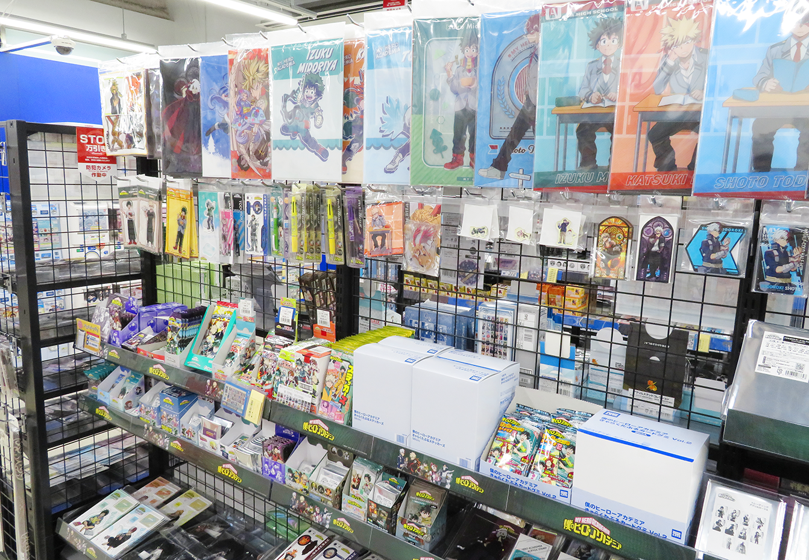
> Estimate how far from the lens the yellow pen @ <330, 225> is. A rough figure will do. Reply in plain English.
The camera is 1.6m from the yellow pen @ <330, 225>.
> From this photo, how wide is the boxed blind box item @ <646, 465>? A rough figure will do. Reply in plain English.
Somewhere near 0.2m.
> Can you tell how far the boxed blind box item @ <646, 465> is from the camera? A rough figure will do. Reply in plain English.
That's 1.2m.
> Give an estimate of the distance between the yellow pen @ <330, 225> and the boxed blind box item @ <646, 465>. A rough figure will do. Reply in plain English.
Close to 0.9m.
